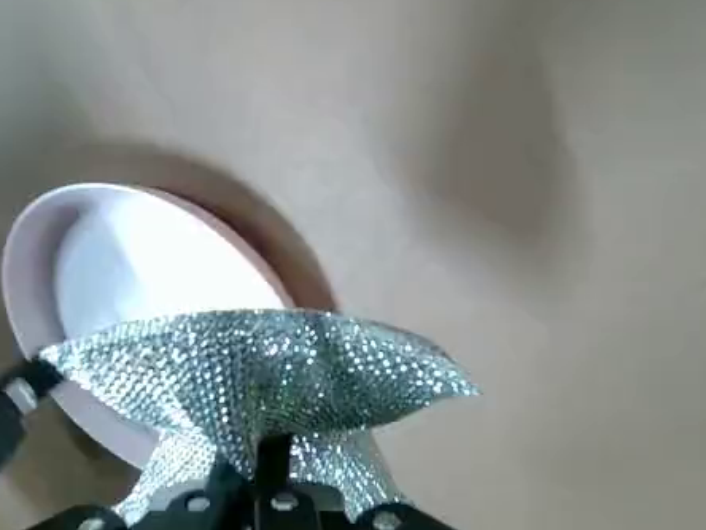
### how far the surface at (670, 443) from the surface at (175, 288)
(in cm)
22

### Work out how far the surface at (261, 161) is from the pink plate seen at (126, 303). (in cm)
13

